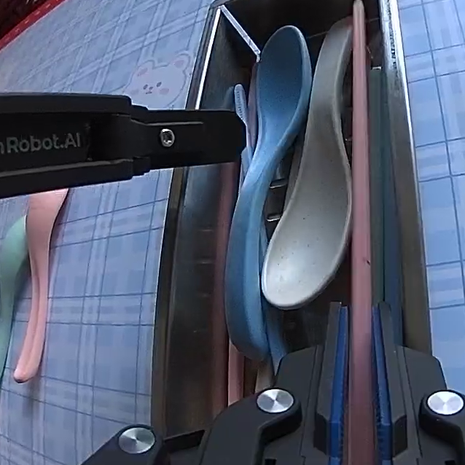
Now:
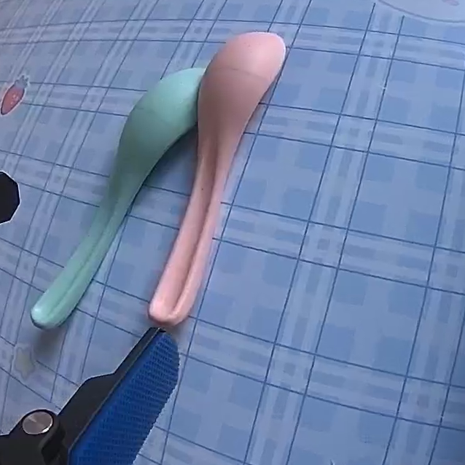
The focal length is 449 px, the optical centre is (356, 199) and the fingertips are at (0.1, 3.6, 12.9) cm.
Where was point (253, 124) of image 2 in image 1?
[56, 240]
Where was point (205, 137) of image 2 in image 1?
[32, 258]
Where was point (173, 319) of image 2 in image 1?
[25, 380]
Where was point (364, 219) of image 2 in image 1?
[107, 286]
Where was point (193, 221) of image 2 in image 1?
[33, 315]
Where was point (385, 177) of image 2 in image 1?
[117, 251]
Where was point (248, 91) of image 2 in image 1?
[44, 220]
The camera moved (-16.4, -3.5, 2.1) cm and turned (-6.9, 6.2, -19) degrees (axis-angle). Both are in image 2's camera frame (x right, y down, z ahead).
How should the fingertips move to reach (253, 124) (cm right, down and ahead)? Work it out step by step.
In image 1: (56, 240)
Lens distortion: too large to triangulate
Estimated depth ≈ 19.9 cm
Right of the camera ≈ -4.7 cm
Down from the camera ≈ -3.4 cm
From the fingertips = (right, down, depth) - fingertips = (-4.7, -3.4, 19.9) - (0.1, 3.6, 12.9) = (-4.8, -7.0, 7.0) cm
Between the fingers? no
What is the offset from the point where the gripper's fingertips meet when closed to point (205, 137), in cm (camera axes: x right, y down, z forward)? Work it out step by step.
In image 1: (32, 258)
Lens distortion: too large to triangulate
Estimated depth ≈ 18.5 cm
Right of the camera ≈ -6.5 cm
Down from the camera ≈ -2.7 cm
From the fingertips = (right, down, depth) - fingertips = (-6.5, -2.7, 18.5) - (0.1, 3.6, 12.9) = (-6.6, -6.3, 5.6) cm
Between the fingers? no
